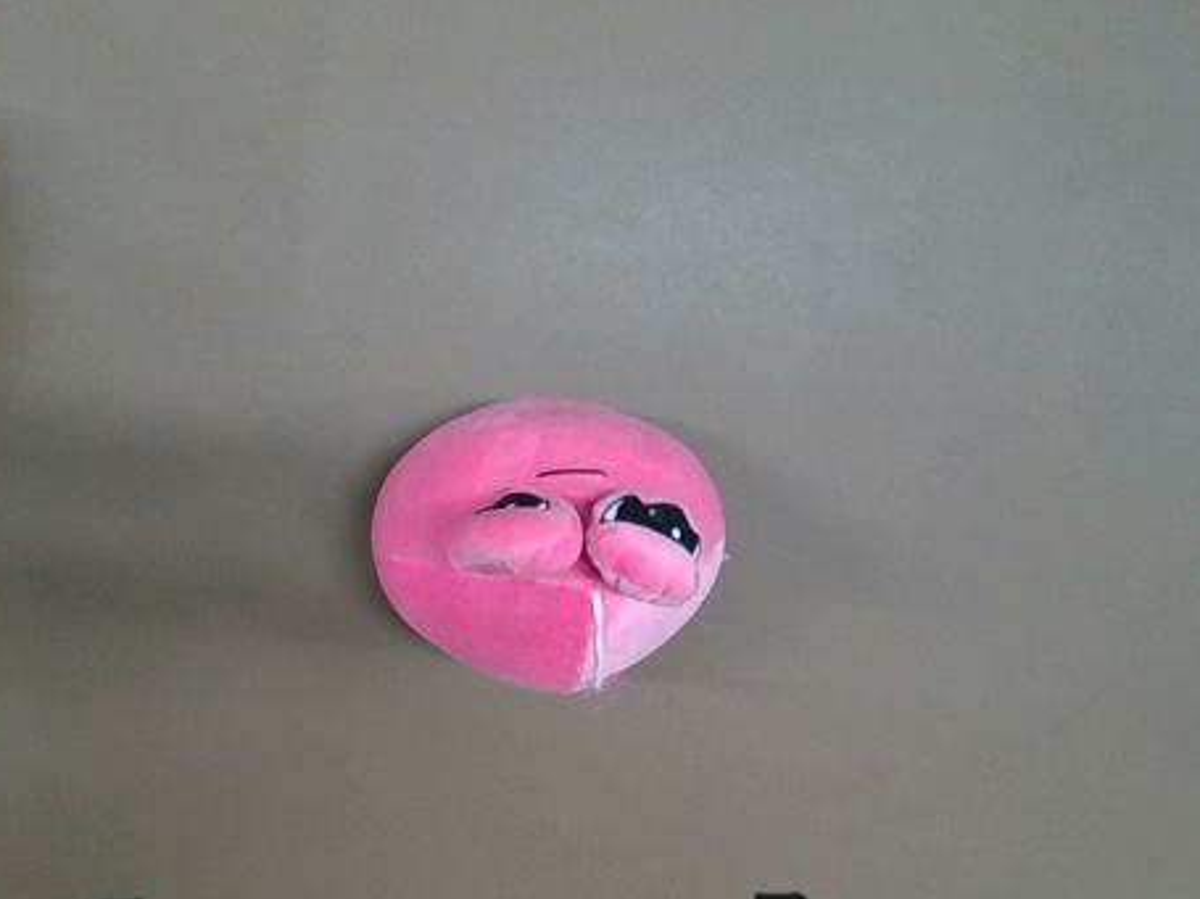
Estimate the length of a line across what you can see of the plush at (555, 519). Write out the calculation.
Real size ≈ 15.3 cm
Edges: (480, 670), (611, 408)
Apparent size = √((611 - 480)² + (670 - 408)²) = 293 px
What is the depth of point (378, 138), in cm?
57.8
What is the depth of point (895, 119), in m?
0.58
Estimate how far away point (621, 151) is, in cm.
58.1
